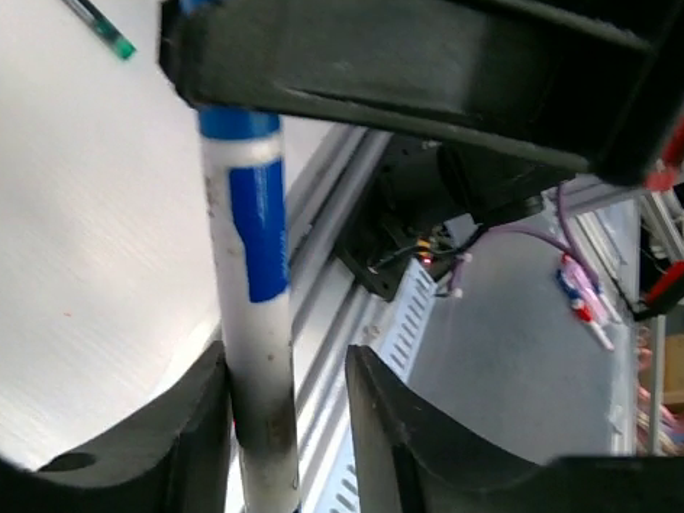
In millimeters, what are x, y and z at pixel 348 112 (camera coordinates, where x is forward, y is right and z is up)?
(94, 1, 23)

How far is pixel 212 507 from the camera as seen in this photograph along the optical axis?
105mm

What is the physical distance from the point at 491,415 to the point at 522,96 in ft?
1.57

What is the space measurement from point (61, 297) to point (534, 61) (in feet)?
0.81

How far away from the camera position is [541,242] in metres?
0.74

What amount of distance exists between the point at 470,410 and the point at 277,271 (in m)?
0.45

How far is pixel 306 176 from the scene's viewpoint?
0.44 metres

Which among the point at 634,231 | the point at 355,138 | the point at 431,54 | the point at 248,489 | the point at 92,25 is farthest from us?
the point at 634,231

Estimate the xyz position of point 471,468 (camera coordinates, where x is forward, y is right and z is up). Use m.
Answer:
(0.070, 0.016, -0.027)

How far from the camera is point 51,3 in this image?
314 mm

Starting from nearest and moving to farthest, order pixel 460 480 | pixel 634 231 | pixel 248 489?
pixel 460 480 → pixel 248 489 → pixel 634 231

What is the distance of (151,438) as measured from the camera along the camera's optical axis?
8.2cm

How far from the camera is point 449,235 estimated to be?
57.0 centimetres

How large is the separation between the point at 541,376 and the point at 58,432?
0.53m

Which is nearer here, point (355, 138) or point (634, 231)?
point (355, 138)

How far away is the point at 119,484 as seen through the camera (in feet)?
0.19

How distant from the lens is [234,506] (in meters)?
0.31

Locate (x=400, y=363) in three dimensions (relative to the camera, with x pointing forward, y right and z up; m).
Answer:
(0.456, 0.047, -0.086)

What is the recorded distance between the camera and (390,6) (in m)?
0.09

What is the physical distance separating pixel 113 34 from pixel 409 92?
29.5 centimetres

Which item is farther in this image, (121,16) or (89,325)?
(121,16)

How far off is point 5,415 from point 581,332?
0.70 m
